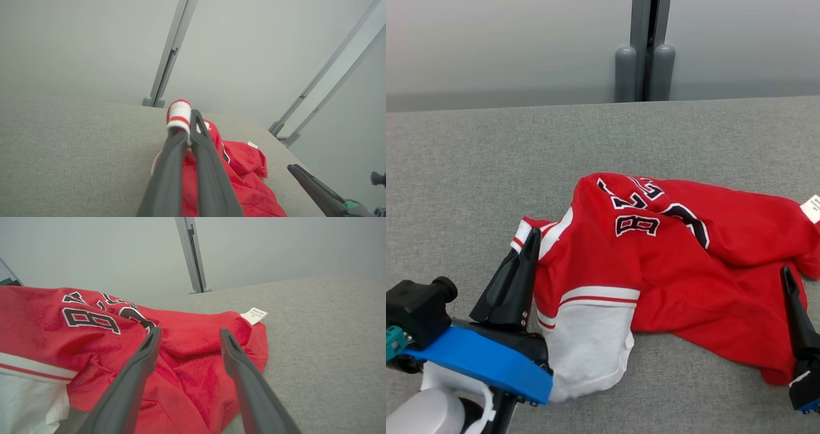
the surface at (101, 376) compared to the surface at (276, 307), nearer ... The surface at (101, 376)
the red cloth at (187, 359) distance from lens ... 19.8 cm
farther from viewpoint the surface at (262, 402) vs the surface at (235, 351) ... The surface at (235, 351)
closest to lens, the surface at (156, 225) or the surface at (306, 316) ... The surface at (306, 316)
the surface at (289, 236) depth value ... 50.9 cm
